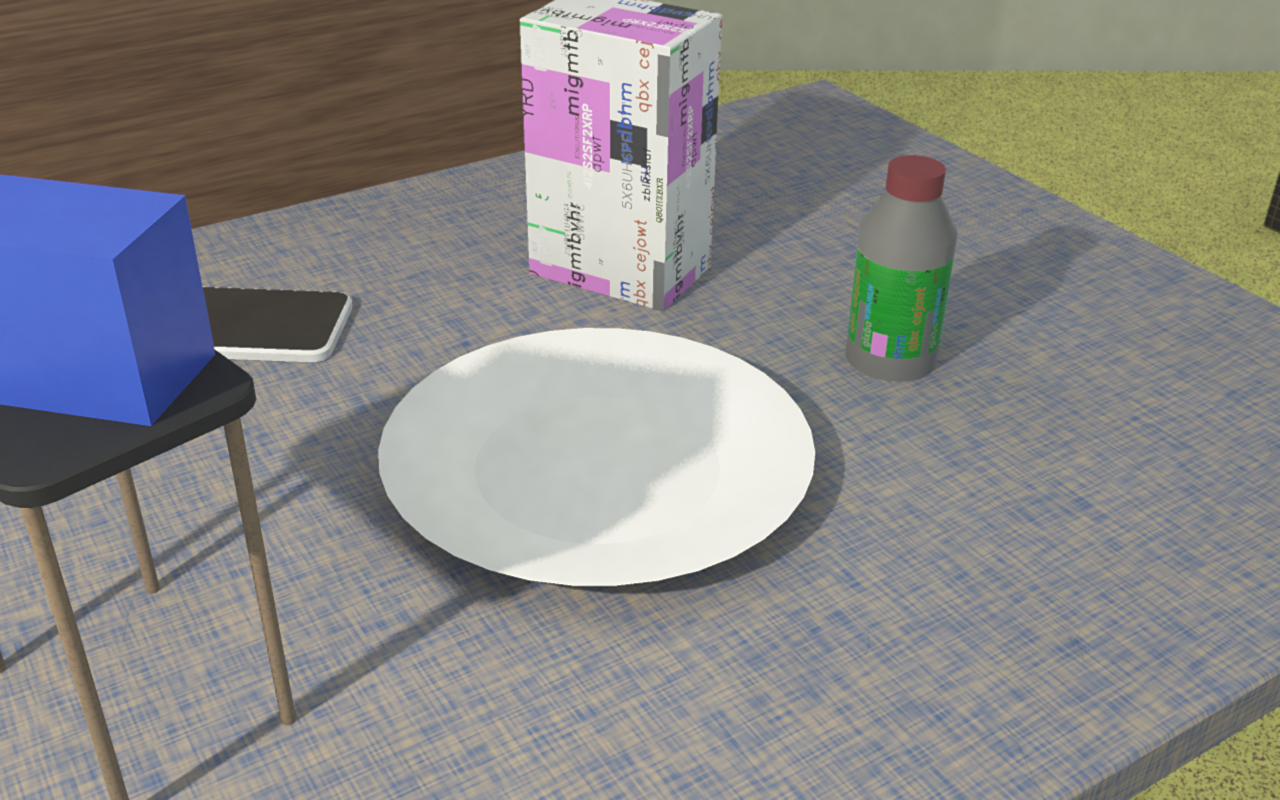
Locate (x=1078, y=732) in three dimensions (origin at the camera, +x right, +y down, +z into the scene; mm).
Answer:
(177, 134, 547)

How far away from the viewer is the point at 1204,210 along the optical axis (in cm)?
296.5

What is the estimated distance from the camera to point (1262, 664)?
0.580 meters

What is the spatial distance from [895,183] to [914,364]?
0.345 feet

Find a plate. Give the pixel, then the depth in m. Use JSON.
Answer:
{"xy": [596, 456], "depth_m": 0.691}

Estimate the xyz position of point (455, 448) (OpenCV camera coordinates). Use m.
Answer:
(-0.093, 0.025, 0.688)

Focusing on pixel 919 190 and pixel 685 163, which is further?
pixel 685 163

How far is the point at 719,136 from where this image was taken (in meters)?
1.040

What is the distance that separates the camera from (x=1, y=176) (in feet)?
1.460

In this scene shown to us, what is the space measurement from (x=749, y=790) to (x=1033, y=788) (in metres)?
0.110

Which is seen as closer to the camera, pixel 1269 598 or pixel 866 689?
pixel 866 689

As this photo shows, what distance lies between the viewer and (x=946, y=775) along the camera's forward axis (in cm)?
52.8

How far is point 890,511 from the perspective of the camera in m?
0.663

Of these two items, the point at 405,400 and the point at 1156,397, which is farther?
the point at 1156,397

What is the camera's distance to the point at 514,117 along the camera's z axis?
134.6cm

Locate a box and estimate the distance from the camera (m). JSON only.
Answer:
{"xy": [620, 145], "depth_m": 0.774}

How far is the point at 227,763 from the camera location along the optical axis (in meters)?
0.528

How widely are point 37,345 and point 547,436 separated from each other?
1.035ft

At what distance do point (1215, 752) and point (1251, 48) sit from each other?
2563 mm
